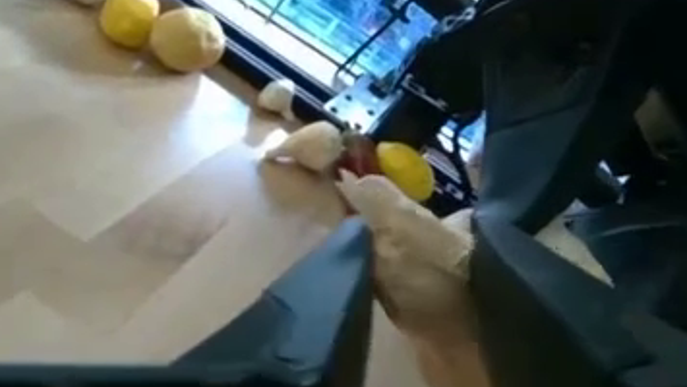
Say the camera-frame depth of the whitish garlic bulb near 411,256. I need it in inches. Approx. 4.2 in.
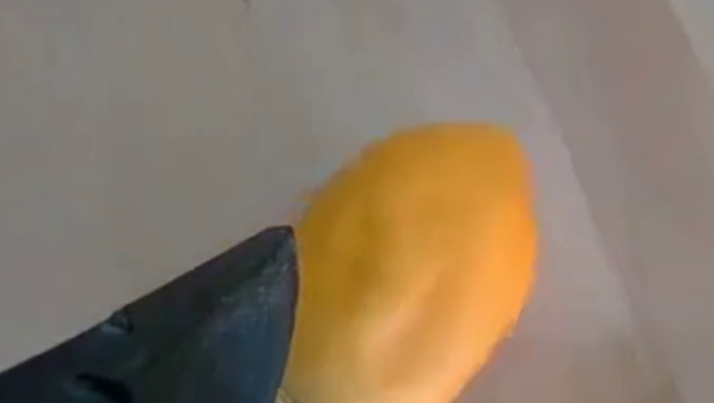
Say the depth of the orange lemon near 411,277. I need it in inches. Approx. 5.6 in.
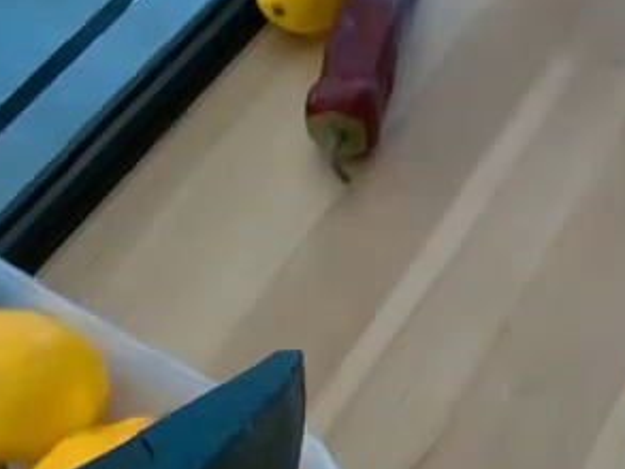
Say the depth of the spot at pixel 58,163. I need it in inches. Approx. 13.0 in.
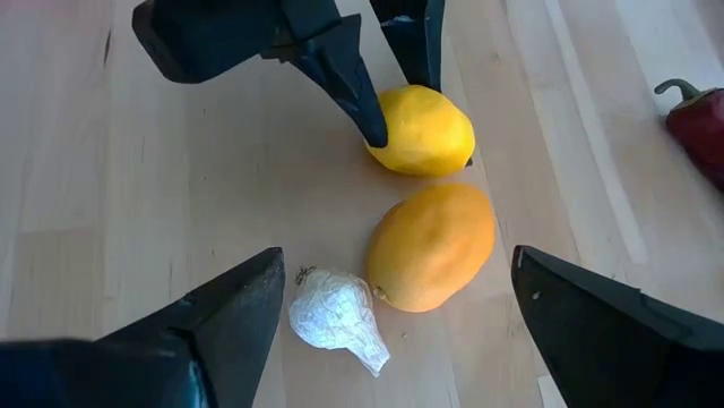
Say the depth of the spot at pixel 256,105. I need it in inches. Approx. 9.5 in.
